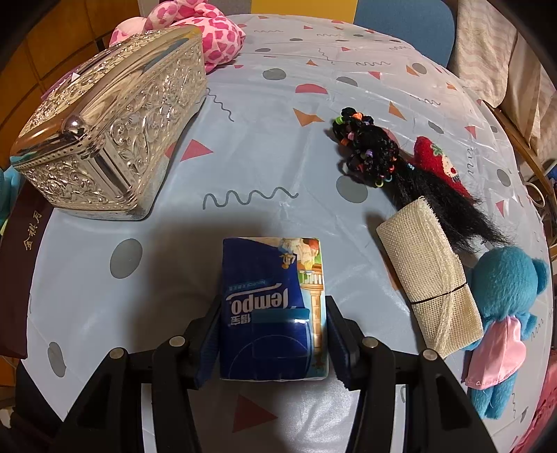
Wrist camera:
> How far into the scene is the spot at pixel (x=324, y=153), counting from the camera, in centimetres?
approx. 16.8 centimetres
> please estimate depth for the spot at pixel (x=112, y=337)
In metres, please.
approx. 0.105 metres
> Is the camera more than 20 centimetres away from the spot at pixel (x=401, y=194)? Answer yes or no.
no
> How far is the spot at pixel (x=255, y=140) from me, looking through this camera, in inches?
approx. 6.7 inches
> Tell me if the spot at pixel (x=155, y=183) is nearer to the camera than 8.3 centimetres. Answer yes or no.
no
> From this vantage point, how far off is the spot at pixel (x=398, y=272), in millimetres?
approx. 124 millimetres
